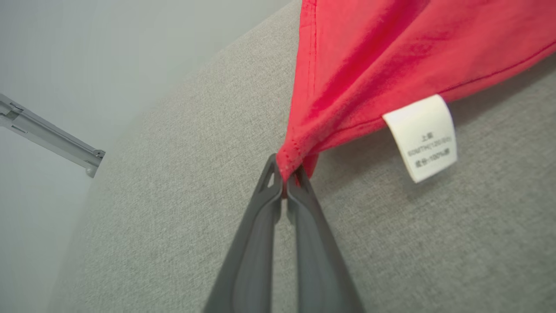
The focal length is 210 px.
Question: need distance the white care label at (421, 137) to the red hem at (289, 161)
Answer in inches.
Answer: 2.2 in

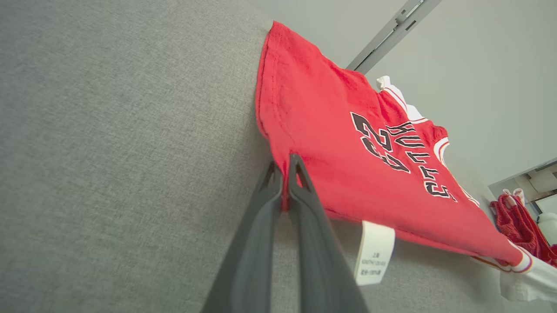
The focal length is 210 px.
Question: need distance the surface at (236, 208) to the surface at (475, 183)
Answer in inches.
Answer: 24.2 in

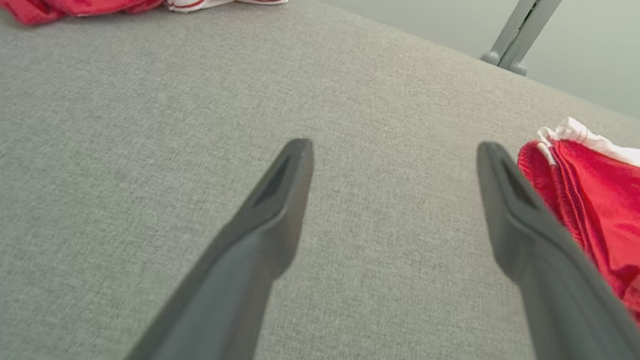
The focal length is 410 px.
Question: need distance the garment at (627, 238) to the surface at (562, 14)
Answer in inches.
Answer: 25.9 in

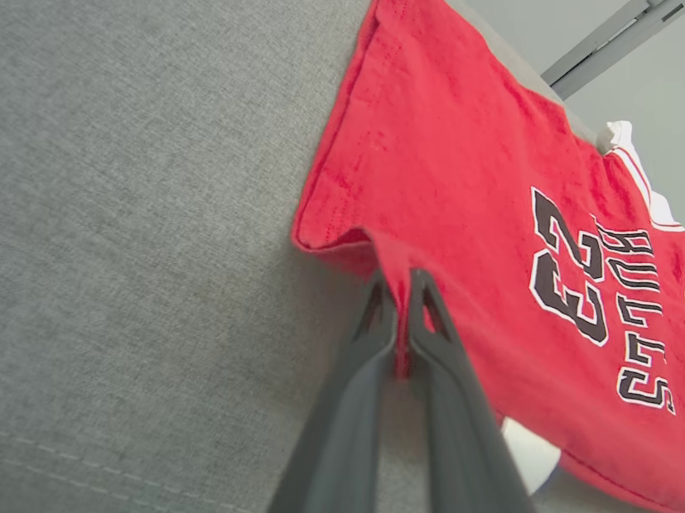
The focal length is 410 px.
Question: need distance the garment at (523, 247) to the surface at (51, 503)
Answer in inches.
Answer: 9.8 in

